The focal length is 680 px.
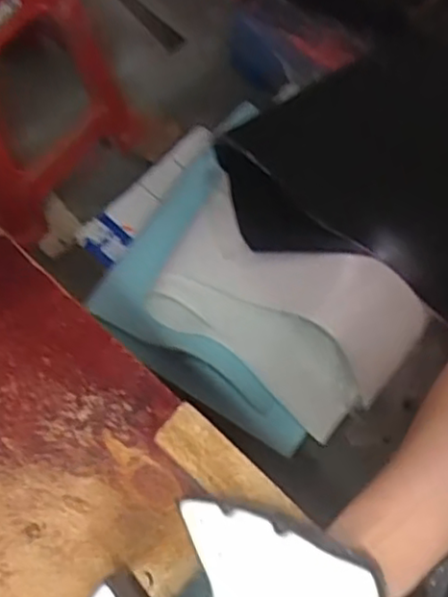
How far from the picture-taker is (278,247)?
117.0cm

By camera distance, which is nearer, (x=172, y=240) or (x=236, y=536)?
(x=236, y=536)

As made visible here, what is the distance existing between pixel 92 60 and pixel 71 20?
0.469 feet

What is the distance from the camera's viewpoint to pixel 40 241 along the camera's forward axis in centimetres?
145.4

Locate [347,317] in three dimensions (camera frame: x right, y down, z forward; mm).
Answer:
(210, 38, 1167)

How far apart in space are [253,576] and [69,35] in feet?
3.707

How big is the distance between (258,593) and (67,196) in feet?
4.035

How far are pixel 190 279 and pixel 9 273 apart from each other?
0.605 meters

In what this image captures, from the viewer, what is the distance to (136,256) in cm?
131.3

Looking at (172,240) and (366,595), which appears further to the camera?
(172,240)

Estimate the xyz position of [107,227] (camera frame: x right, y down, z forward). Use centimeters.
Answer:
(-23.2, -13.3, 137.0)

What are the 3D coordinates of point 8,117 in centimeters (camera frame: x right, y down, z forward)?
(-40.1, -32.6, 131.4)

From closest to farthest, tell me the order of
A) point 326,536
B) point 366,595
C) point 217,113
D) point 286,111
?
1. point 366,595
2. point 326,536
3. point 286,111
4. point 217,113

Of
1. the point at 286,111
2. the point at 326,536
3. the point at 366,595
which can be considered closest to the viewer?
the point at 366,595

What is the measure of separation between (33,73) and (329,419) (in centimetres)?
80.6

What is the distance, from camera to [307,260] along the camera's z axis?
1174mm

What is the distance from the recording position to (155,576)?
41.3 cm

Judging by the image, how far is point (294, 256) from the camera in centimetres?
116.6

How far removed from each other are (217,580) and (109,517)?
0.102m

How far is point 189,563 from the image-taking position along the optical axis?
1.356 feet

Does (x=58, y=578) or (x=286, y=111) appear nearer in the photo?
(x=58, y=578)

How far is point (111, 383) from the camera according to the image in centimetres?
46.6

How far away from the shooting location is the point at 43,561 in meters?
0.418
